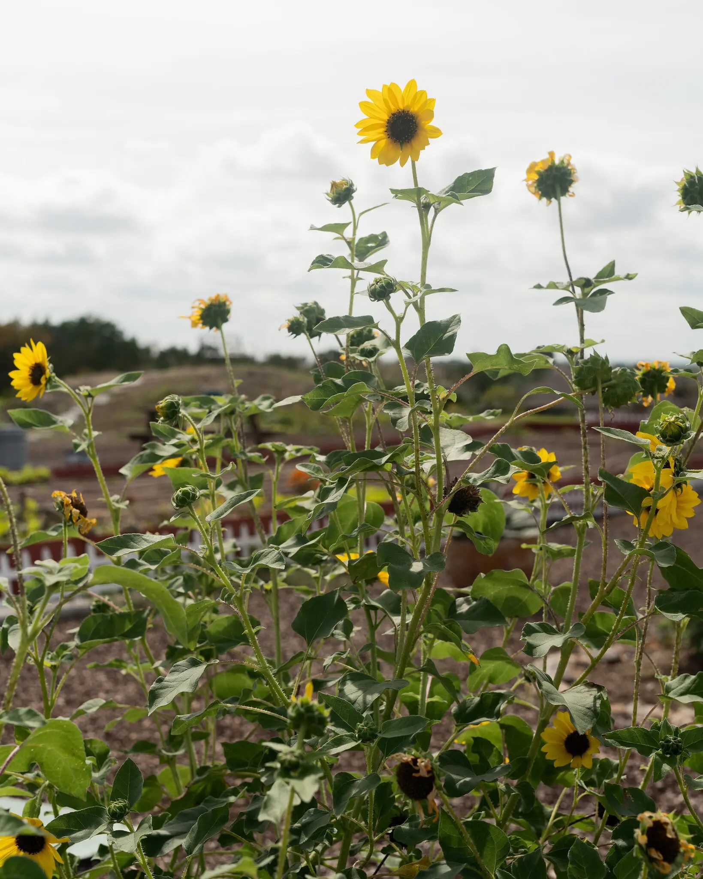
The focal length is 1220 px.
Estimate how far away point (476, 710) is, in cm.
133.1
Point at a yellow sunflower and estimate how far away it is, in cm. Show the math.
Position in the image: (397, 123)
Edges: (382, 163), (412, 79)
Span in the image = sqrt((412 - 382)**2 + (163 - 79)**2) = 89 px
True span ~ 10.0 cm
Distance = focal length * true span / span in the image = 1220 * 10.0 / 89 = 137.1 cm
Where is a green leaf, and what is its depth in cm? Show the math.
Position in the image: (149, 593)
Edges: (98, 545), (187, 625)
Span in the image = sqrt((187 - 98)**2 + (625 - 545)**2) = 120 px
True span ~ 10.3 cm
Distance = focal length * true span / span in the image = 1220 * 10.3 / 120 = 104.7 cm
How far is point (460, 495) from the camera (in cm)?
132.2
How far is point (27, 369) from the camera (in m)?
1.605
